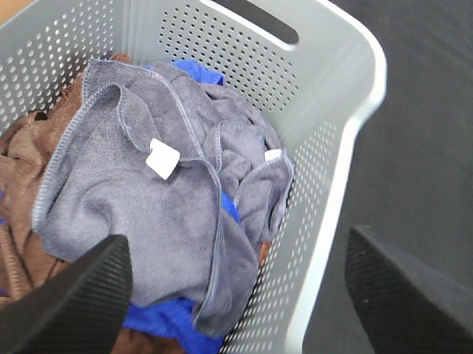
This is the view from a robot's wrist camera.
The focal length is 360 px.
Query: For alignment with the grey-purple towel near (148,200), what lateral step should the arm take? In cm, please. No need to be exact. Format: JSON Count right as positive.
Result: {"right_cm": -7}
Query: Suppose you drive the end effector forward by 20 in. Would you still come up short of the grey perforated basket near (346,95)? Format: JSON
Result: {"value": false}
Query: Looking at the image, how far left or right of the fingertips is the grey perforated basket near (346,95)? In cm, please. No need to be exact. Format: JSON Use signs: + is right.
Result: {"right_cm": 11}
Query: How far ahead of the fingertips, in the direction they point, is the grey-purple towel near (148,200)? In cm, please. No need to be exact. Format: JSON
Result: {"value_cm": 17}
